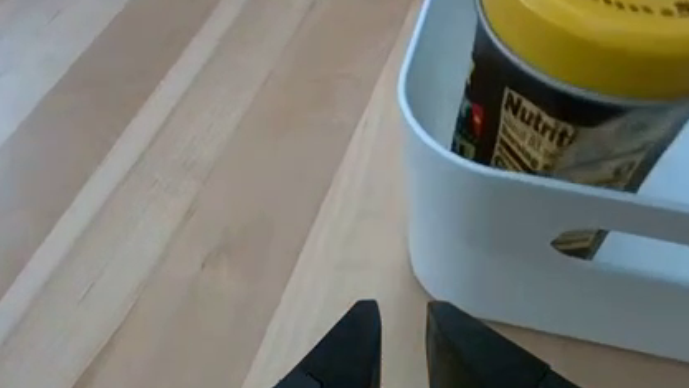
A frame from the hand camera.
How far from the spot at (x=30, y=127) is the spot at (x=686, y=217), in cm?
24.2
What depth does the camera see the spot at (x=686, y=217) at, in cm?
10.2
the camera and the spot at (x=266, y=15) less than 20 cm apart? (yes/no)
No
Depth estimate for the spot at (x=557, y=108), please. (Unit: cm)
9.9
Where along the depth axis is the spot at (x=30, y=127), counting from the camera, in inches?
9.1
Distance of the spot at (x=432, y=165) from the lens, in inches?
4.6
